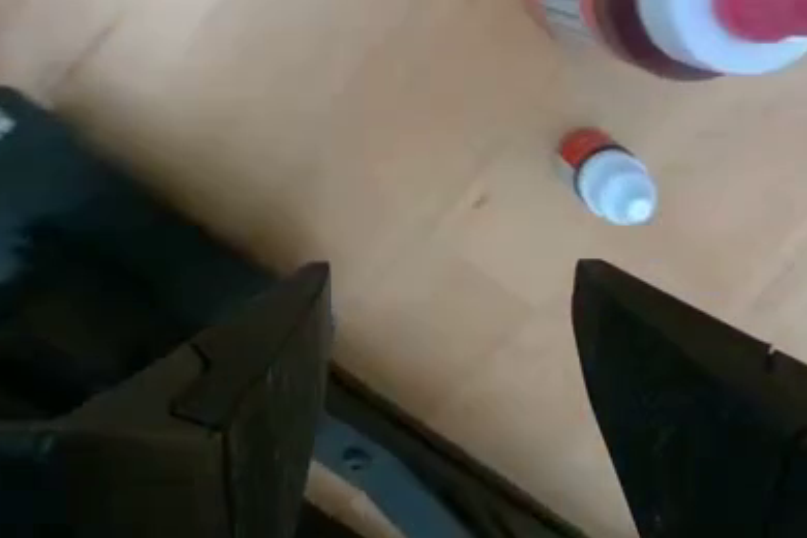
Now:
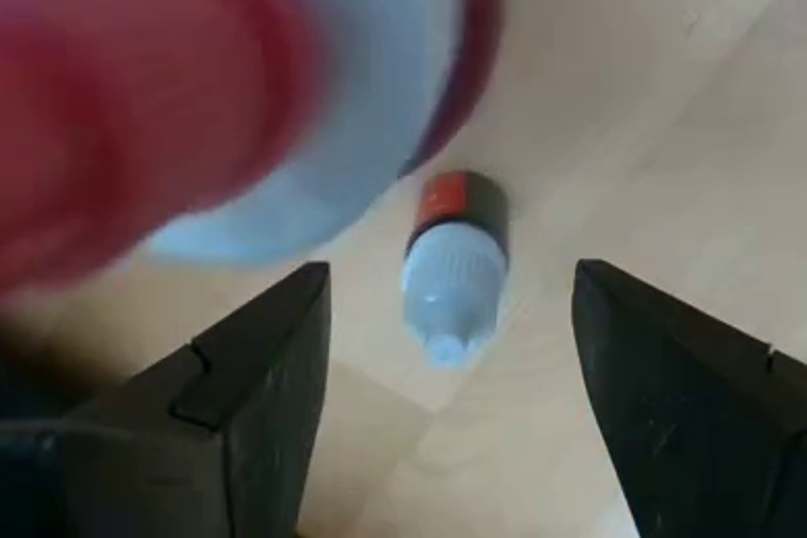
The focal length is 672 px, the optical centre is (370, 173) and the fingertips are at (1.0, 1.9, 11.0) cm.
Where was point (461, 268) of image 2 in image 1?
[626, 174]
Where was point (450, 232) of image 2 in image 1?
[611, 153]
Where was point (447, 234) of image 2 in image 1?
[610, 154]
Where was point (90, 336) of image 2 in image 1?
[283, 235]
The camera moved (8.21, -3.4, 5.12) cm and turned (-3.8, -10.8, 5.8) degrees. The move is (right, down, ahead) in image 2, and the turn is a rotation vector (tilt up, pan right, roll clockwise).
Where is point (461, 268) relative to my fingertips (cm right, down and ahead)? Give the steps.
Match in image 1: (626, 174)
Lens distortion: small
Without the rotation = (626, 174) rotated by (3.8, 10.8, -5.8) degrees = (782, 92)
Parallax in x = 782 - 461 = 321 px
Pixels from centre = 782 - 370 = 412 px
Depth = (focal length * move right - pixels from centre * move ahead) / parallax = (672 * 8.21 - 412 * 5.12) / 321 = (5517.12 - 2109.44) / 321 = 3407.68 / 321 = 10.6 cm
Right of the camera = (x - centre x) * depth / focal length = (461 - 370) * 10.6 / 672 = 1.4 cm
Down from the camera = (y - centre y) * depth / focal length = (268 - 173) * 10.6 / 672 = 1.5 cm
From the fingertips = (right, down, depth) - fingertips = (1.4, 1.5, 10.6) - (1.0, 1.9, 11.0) = (0.4, -0.4, -0.4) cm
Between the fingers? yes
